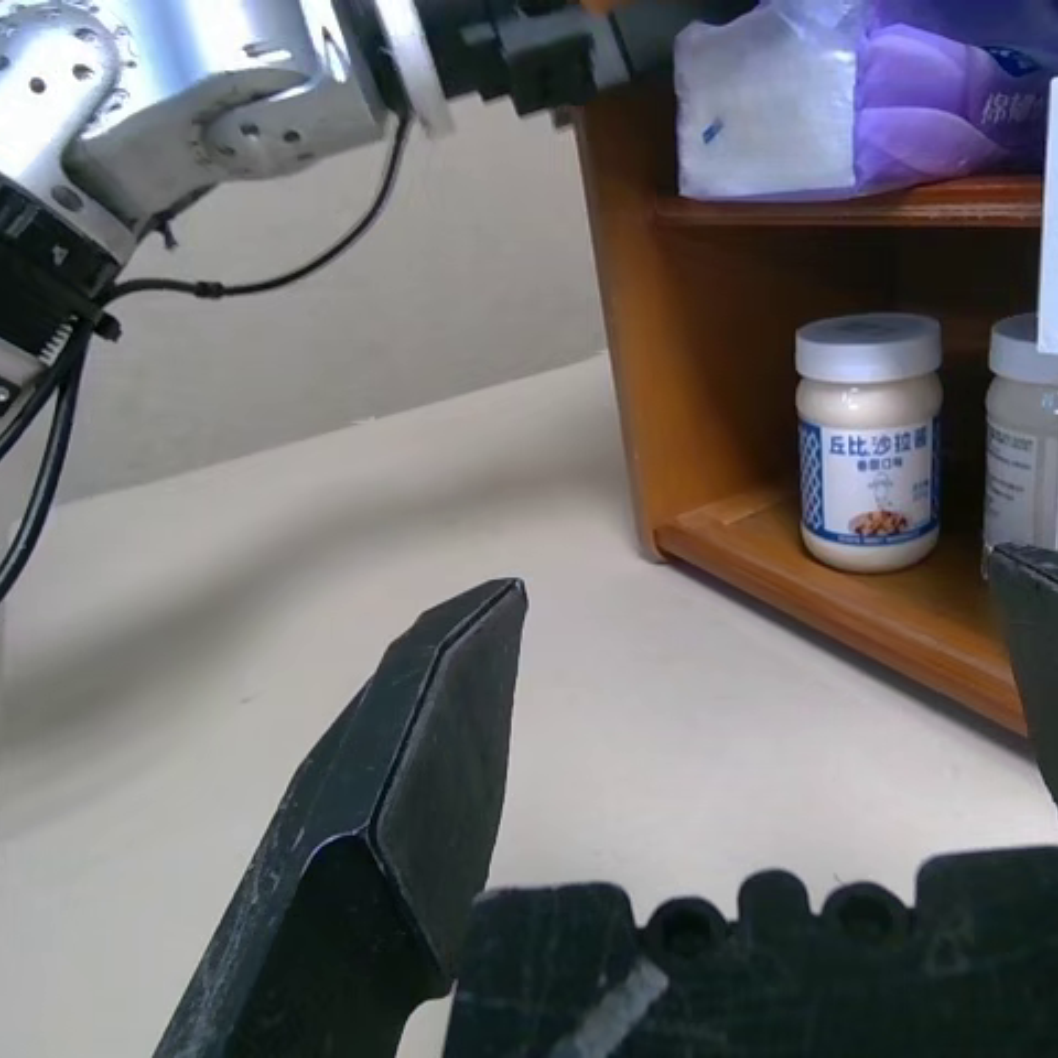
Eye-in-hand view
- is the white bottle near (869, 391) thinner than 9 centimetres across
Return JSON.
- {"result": true}
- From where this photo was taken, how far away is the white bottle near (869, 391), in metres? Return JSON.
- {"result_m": 0.313}
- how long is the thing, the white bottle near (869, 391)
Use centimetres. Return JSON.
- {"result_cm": 9.8}
